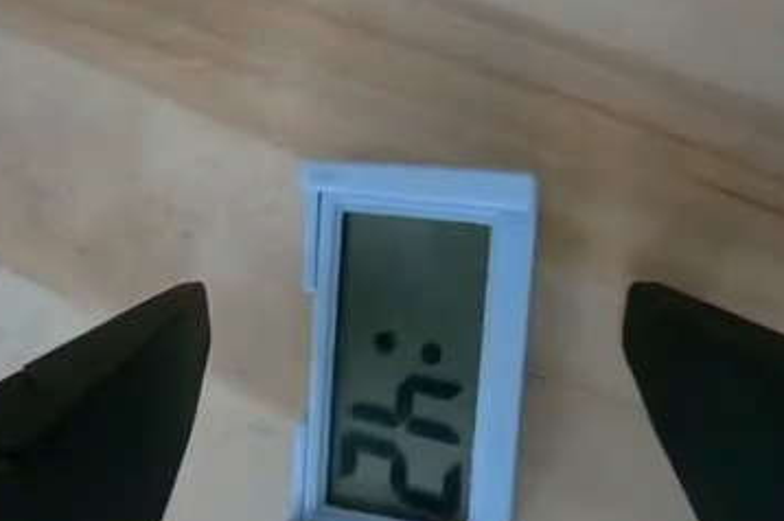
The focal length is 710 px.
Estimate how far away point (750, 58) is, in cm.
9.7
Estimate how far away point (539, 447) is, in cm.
10.8
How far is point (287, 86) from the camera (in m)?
0.114
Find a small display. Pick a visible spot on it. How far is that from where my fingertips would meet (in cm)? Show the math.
Where the fingertips would meet: pixel (425, 308), depth ≈ 11.0 cm
Small display: pixel (412, 272), depth ≈ 10.2 cm
Ahead = object depth - fingertip depth = 10.2 - 11.0 = -0.8 cm
Right of the fingertips ≈ -0.2 cm
Down from the fingertips ≈ -0.6 cm
Total distance = √(ahead² + right² + down²) = √((-0.8)² + (-0.2)² + (-0.6)²) = 1.0 cm
